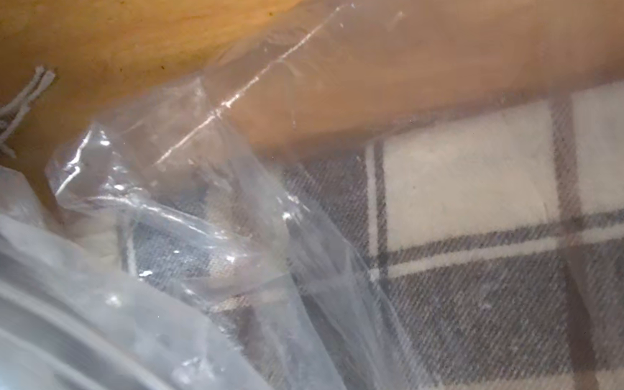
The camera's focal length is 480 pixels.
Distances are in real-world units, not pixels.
range the point at (378, 246) to the point at (3, 21) - 0.345 m.
range the point at (341, 26) to the point at (428, 219) - 0.132 m.
range the point at (44, 109) to the point at (421, 157) - 0.270 m.
the point at (44, 109) range from camera - 0.367 m.
the point at (3, 21) rearward offset from the point at (341, 26) - 0.124 m.
